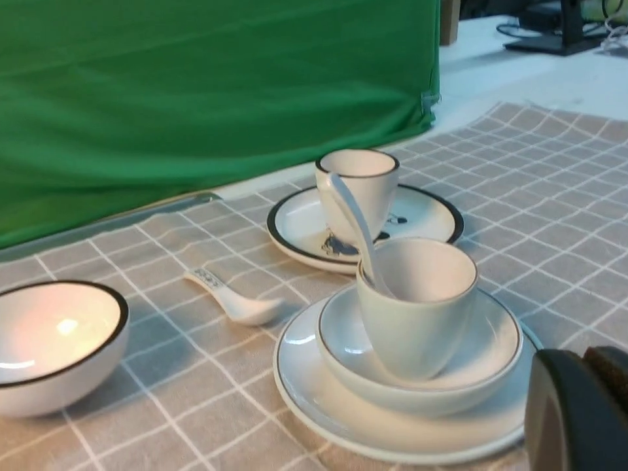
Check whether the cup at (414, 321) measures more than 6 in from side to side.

no

